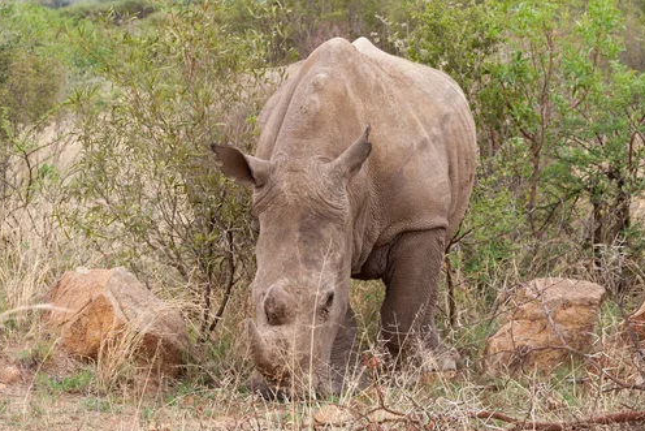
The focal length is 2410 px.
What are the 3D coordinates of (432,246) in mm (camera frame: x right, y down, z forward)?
(628, 178, 13783)

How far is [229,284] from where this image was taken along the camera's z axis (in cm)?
1536

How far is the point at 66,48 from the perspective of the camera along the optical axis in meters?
41.8

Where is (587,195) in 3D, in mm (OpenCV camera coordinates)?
(2036, -150, 18556)

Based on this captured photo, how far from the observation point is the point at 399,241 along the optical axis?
541 inches

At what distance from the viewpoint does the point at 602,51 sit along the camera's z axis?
58.4ft

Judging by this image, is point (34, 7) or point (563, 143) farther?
point (34, 7)

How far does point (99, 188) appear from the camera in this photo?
51.2ft

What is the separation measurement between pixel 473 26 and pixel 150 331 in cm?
545

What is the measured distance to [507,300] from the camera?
15.2 m

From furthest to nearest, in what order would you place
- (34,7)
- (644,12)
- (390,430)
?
(34,7) → (644,12) → (390,430)

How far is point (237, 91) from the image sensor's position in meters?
15.6

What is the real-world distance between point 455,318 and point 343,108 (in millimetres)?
3344

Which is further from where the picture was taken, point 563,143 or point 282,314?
point 563,143

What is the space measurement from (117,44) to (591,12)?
3.79m

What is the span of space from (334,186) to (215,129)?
116 inches

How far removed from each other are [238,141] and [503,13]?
3.52 metres

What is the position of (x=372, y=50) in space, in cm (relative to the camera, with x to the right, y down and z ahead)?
(33, -109, 1592)

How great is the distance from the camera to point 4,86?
2456 centimetres

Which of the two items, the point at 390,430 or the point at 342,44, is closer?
the point at 390,430

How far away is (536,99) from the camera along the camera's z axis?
1807 cm

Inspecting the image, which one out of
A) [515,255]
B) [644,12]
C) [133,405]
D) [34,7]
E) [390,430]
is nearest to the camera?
[390,430]

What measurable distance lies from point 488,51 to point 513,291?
19.1ft
